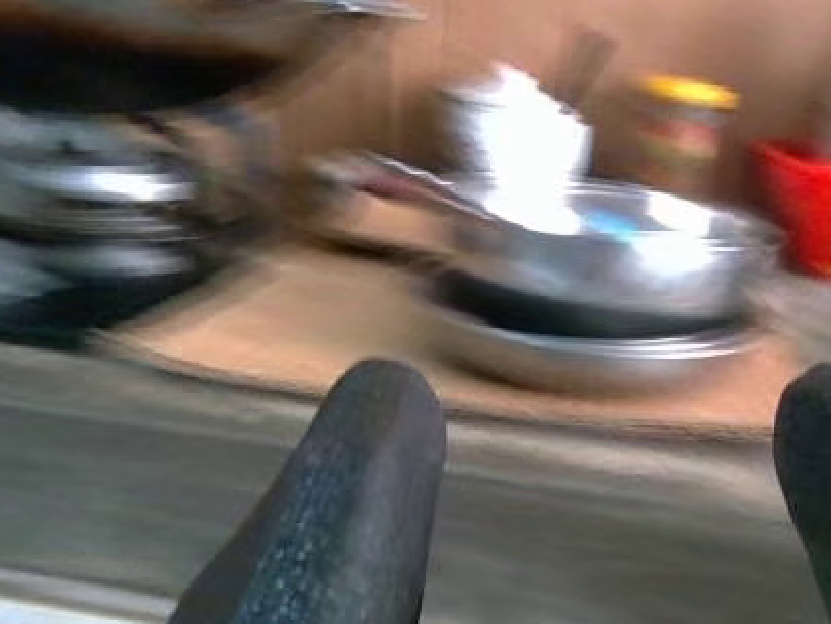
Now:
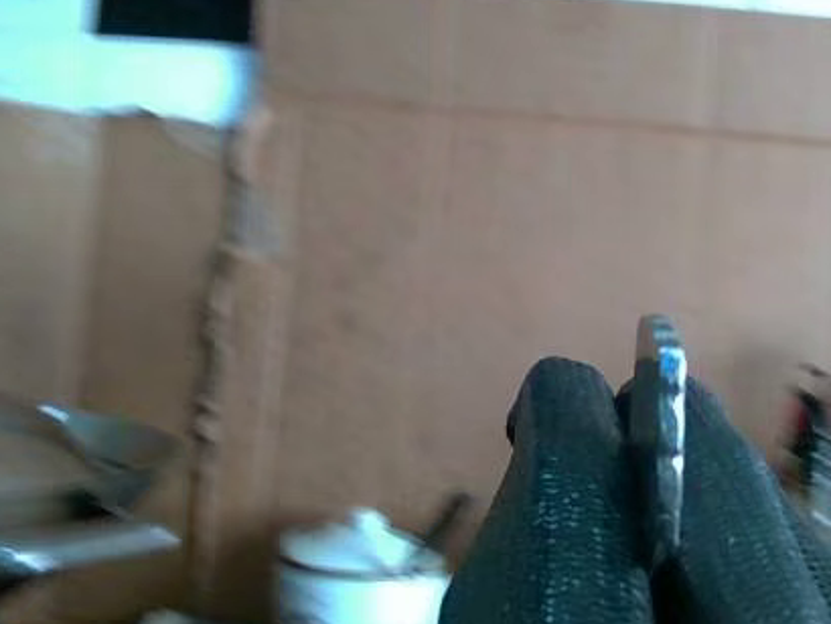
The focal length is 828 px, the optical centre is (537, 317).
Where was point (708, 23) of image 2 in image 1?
out of view
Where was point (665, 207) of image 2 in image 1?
out of view
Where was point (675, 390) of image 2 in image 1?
moved
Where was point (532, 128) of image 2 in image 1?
out of view
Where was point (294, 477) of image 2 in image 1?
[460, 51]
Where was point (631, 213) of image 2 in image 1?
out of view
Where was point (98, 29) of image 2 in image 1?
out of view
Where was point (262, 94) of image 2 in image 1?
out of view
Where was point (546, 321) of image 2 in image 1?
out of view
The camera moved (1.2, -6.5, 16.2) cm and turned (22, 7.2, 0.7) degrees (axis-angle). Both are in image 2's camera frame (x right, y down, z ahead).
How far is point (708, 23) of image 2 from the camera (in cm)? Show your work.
Match in image 1: out of view, so can't triangulate
Depth ≈ 68.0 cm
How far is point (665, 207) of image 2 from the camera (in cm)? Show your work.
Match in image 1: out of view, so can't triangulate
Depth ≈ 66.3 cm
